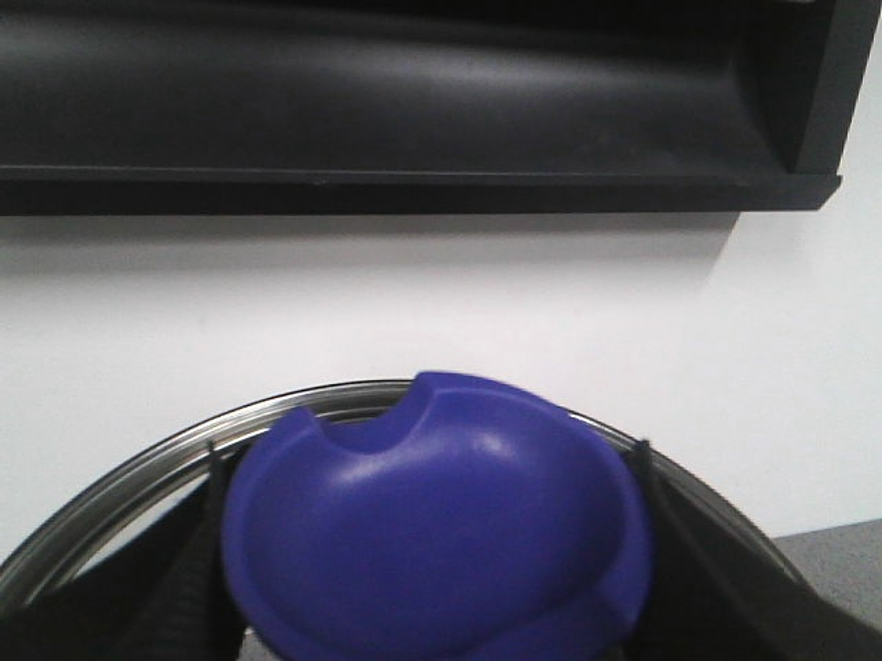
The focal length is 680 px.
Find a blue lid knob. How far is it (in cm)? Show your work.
Location: (463, 523)
Opposite edges: (225, 517), (647, 517)
Size in pixels = 647 - 225 = 422 px
Real size ≈ 5.6 cm
Depth = focal length × real size / size in pixels = 680 × 5.6 / 422 = 9.0 cm
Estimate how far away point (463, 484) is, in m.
0.100
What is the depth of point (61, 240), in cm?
35.7
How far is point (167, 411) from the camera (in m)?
0.402
